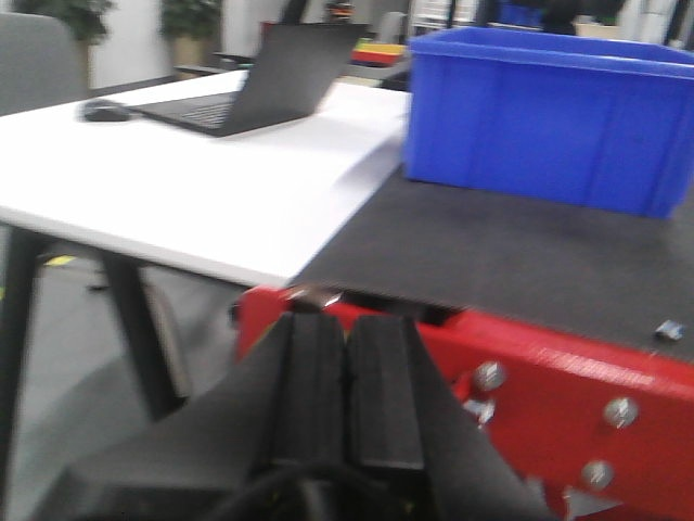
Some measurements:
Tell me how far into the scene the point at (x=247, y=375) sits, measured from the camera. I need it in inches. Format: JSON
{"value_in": 3.7}
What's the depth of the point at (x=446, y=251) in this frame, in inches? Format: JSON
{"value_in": 20.9}
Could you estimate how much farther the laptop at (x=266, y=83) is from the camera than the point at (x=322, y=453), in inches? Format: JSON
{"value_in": 31.9}
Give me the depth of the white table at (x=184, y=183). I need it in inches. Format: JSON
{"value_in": 27.4}
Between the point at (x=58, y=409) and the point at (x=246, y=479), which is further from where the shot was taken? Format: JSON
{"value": "point at (x=58, y=409)"}
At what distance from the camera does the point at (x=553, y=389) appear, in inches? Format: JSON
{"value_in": 14.1}
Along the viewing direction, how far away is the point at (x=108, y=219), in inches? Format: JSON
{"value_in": 23.2}
